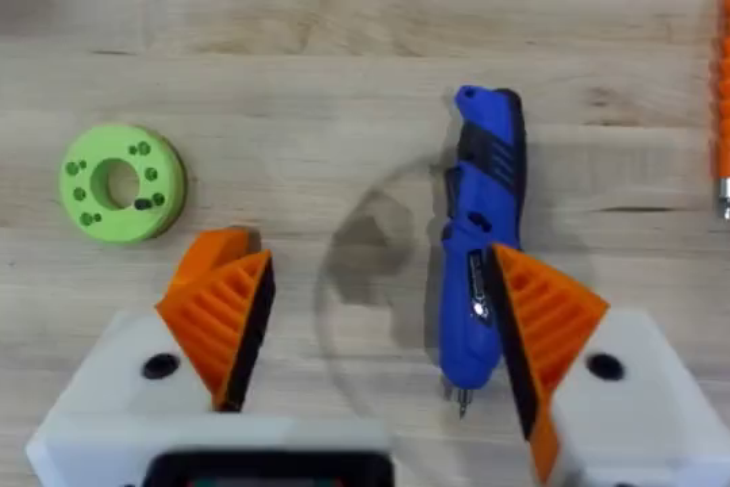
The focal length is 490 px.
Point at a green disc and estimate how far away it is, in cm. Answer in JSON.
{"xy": [114, 144], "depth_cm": 36.2}
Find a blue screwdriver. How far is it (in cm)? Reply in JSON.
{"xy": [487, 176], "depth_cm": 32.6}
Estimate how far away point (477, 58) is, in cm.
35.9
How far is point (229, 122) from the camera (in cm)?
37.5
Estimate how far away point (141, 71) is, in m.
0.38
